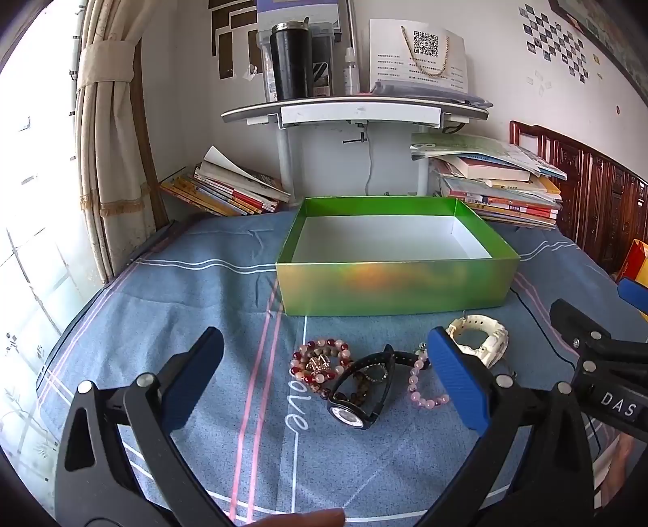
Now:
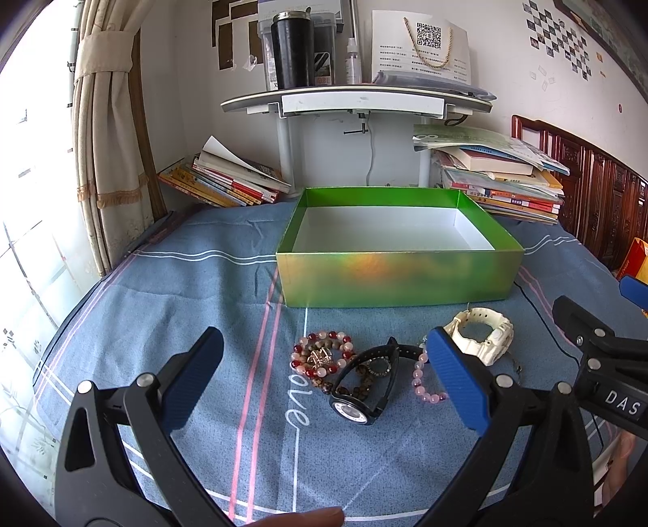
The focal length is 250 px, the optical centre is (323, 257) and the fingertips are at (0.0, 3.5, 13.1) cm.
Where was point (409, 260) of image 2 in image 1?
[406, 269]
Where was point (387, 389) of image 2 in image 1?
[383, 395]
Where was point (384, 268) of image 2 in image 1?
[381, 278]
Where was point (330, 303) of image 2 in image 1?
[329, 311]
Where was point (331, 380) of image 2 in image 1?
[329, 386]
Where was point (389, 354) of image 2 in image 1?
[385, 361]
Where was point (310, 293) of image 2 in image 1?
[310, 302]
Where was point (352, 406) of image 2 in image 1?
[349, 411]
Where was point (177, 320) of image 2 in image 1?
[179, 328]
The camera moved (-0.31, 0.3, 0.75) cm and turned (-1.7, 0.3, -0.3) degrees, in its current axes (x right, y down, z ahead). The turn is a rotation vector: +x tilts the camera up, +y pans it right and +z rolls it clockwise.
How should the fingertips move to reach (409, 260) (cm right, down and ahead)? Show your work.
Same point in image 1: (406, 269)
Lens distortion: small
Without the rotation = (406, 269) rotated by (1.7, -0.3, 0.3) degrees = (404, 262)
Parallax in x = 404 − 409 = -5 px, too small to triangulate
Depth by eye ≈ 22.6 cm
Right of the camera ≈ 8.1 cm
Down from the camera ≈ 0.3 cm
From the fingertips = (right, down, depth) − fingertips = (8.1, 0.3, 22.6) − (0.0, 3.5, 13.1) = (8.1, -3.2, 9.5) cm
Between the fingers? no
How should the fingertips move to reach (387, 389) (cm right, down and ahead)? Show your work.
Same point in image 1: (383, 395)
Lens distortion: too large to triangulate
Depth by eye ≈ 16.8 cm
Right of the camera ≈ 4.9 cm
Down from the camera ≈ 10.2 cm
From the fingertips = (right, down, depth) − fingertips = (4.9, 10.2, 16.8) − (0.0, 3.5, 13.1) = (4.9, 6.7, 3.7) cm
Between the fingers? no
